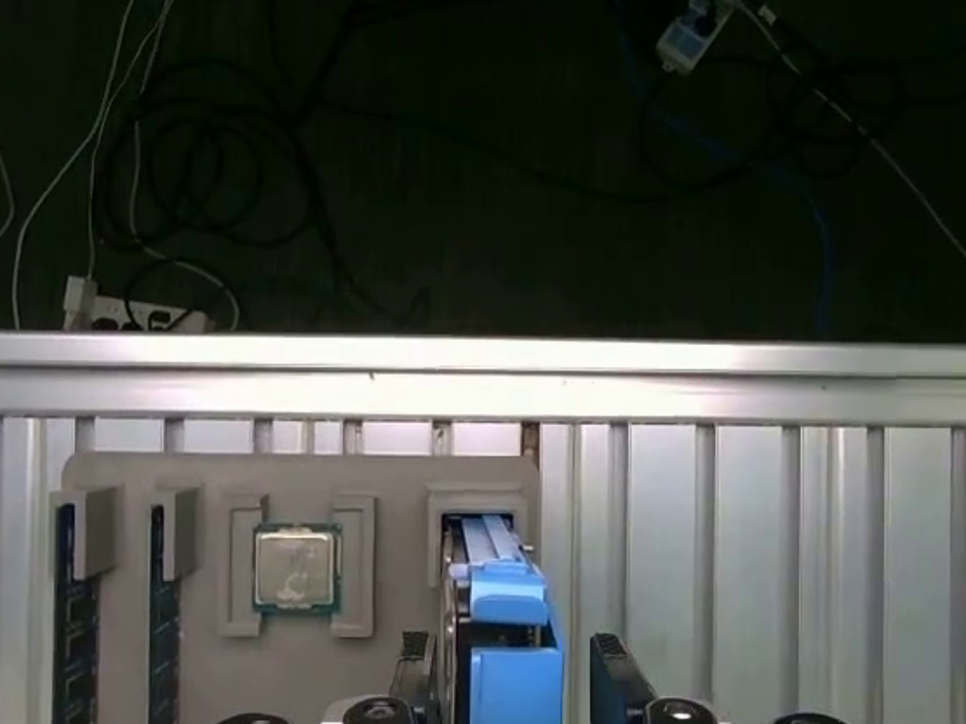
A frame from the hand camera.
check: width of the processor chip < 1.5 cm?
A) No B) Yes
A

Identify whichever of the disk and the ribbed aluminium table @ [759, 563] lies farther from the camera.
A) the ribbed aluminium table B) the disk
A

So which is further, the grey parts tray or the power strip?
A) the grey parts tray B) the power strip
B

